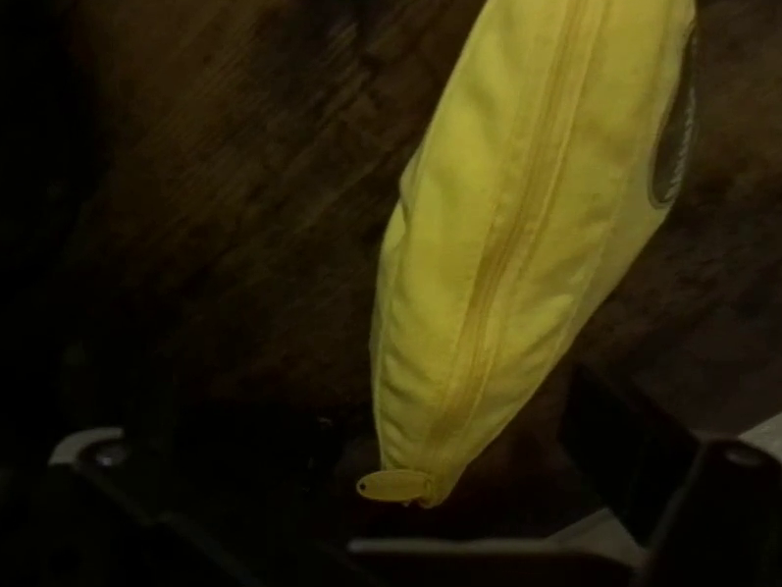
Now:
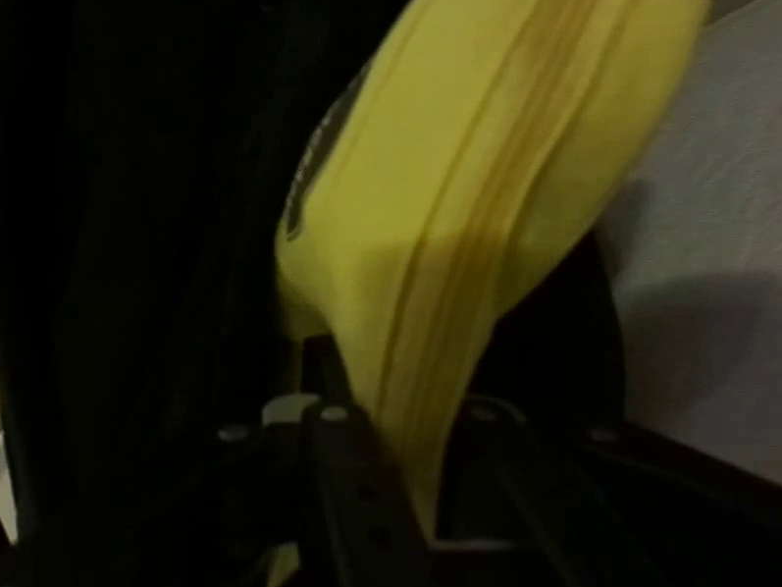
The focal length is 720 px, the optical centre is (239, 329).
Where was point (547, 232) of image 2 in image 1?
moved
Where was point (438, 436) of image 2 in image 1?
moved
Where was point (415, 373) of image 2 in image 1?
moved
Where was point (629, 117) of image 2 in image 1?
moved
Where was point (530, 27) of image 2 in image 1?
moved
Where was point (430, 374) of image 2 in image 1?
moved
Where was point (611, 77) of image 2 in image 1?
moved
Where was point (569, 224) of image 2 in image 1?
moved
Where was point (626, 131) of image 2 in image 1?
moved
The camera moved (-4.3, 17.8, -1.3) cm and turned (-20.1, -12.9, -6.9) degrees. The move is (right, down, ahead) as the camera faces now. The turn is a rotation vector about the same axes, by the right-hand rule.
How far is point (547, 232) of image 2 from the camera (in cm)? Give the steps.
Match in image 1: it moved, so can't triangulate
Estimated depth ≈ 12.2 cm
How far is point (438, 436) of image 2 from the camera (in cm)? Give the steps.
Match in image 1: it moved, so can't triangulate
Estimated depth ≈ 13.2 cm
